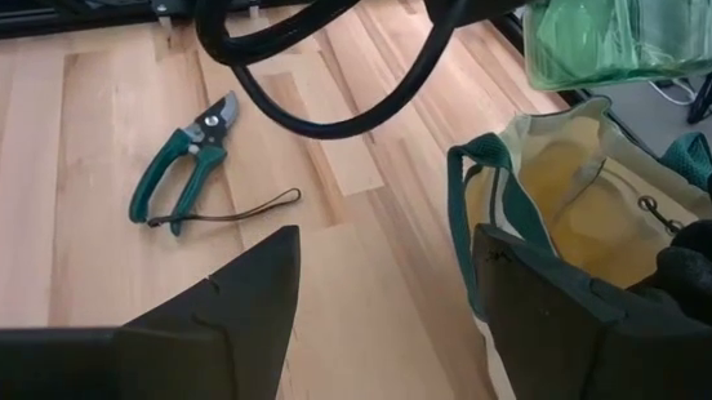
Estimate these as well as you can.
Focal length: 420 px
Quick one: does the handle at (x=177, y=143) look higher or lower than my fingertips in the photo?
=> Higher.
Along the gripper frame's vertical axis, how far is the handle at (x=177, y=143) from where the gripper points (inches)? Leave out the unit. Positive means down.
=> 2
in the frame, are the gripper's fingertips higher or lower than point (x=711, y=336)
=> Higher.
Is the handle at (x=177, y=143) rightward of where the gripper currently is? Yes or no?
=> No.
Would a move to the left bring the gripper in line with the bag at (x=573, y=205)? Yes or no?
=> No.
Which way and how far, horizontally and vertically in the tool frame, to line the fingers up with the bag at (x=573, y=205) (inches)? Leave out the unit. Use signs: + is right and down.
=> [6, 3]
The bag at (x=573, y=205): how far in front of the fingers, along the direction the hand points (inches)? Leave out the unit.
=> 7
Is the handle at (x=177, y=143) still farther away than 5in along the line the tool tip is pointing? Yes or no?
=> Yes.
